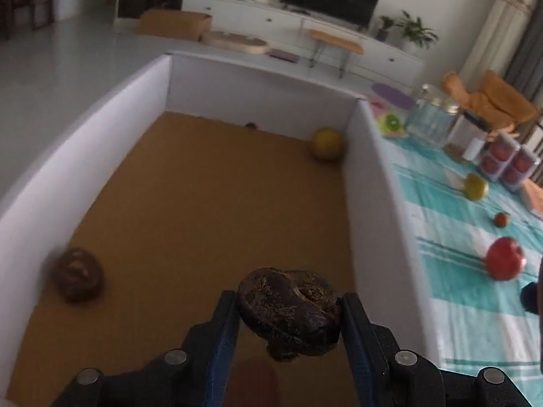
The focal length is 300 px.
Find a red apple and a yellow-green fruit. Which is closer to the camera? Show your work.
Red apple: pixel (505, 259), depth ≈ 35.1 cm
Yellow-green fruit: pixel (328, 145), depth ≈ 40.9 cm
Comparison: 35.1 < 40.9
Closer to the camera: red apple
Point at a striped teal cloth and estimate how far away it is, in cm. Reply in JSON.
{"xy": [483, 327], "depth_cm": 31.1}
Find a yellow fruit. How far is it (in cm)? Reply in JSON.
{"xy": [475, 188], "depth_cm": 49.5}
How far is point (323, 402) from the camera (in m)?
0.209
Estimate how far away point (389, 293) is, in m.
0.222
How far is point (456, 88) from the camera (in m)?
1.814
